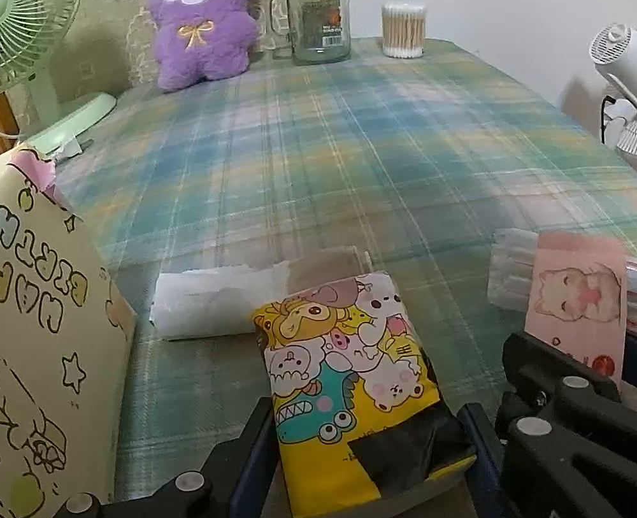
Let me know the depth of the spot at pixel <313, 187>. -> 23.1 cm
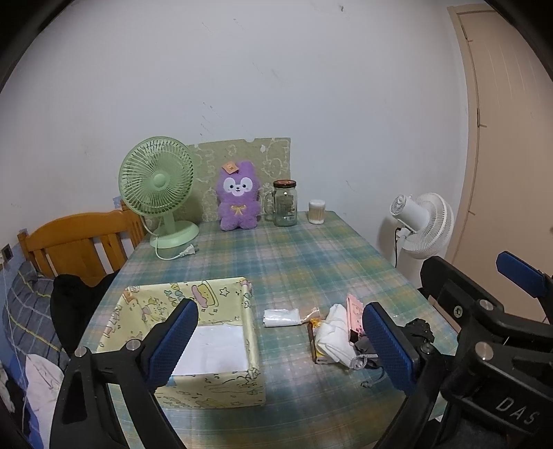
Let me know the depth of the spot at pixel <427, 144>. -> 76.0 cm
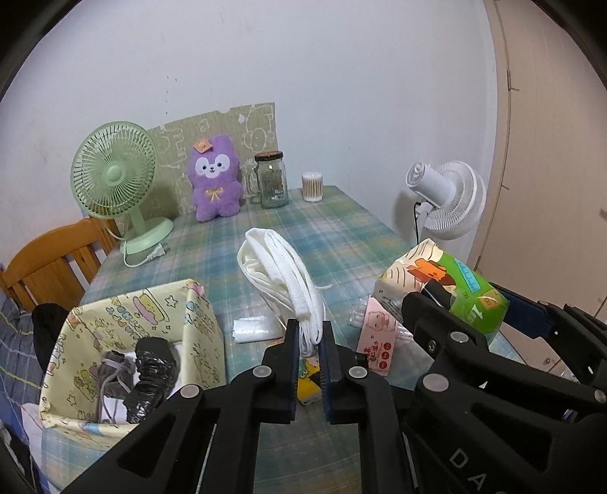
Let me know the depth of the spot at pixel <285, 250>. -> 11.7 cm
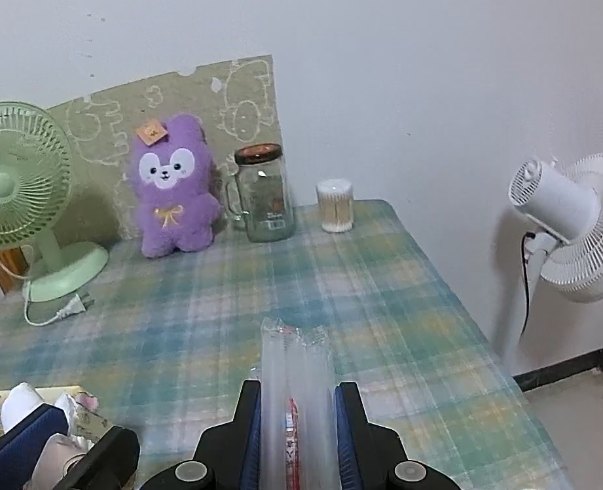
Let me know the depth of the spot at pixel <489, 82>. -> 66.2 cm
